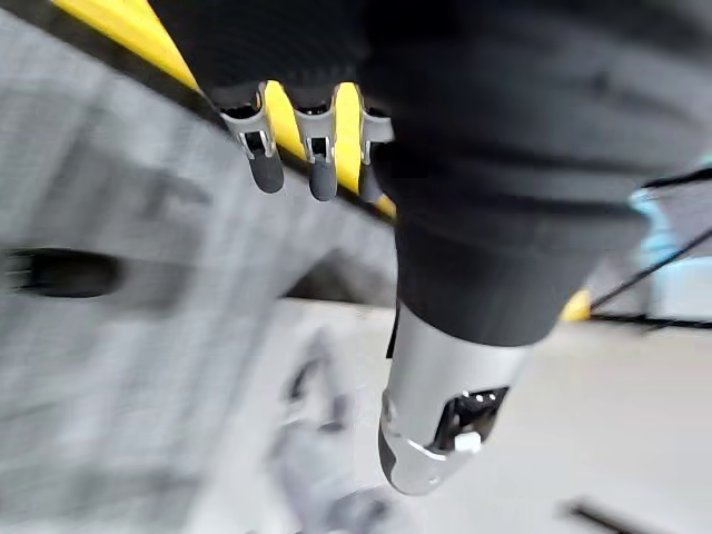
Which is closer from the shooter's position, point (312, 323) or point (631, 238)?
point (631, 238)

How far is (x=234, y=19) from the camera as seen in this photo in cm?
6.0

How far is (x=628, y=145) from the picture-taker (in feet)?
0.170

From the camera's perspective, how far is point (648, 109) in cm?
4.9

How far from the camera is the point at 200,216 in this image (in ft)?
1.901

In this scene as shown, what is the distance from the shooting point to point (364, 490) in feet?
1.150

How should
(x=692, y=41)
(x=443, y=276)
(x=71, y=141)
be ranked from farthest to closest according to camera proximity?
(x=71, y=141)
(x=443, y=276)
(x=692, y=41)

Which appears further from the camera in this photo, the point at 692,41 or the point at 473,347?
the point at 473,347

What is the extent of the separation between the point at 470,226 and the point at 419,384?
0.166 ft

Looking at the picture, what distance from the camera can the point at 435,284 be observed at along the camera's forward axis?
0.243 feet

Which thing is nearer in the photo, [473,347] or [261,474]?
[473,347]

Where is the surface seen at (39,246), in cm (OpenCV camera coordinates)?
(-45.7, -3.8, 45.7)

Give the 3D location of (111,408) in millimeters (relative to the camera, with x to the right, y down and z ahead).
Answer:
(-400, 209, 515)

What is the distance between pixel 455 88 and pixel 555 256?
35mm

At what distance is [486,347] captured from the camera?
78 mm

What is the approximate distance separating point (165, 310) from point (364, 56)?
1.980 ft

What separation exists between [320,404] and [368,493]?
0.141 m

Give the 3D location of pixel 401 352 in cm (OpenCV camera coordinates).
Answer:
(0.9, 2.2, 9.5)

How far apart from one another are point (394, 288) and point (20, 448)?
0.696 m

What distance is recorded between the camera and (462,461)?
109mm

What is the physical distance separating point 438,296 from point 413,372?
0.093 feet

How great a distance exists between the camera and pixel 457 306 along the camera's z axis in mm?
74

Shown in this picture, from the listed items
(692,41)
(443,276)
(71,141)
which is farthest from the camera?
(71,141)
